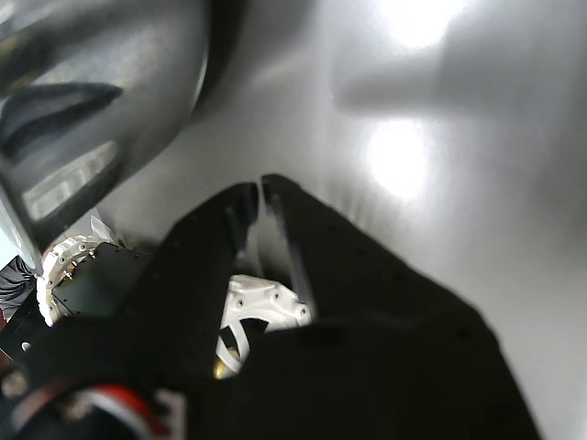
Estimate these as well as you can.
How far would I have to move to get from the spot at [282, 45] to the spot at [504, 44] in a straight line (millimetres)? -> roughly 78 mm
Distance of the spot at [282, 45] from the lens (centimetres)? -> roughly 13.0 cm
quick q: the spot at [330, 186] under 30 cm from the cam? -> yep
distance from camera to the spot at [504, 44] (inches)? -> roughly 3.3 in
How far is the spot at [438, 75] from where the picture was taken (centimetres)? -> roughly 10.4 cm
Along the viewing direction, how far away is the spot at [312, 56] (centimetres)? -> roughly 12.6 cm
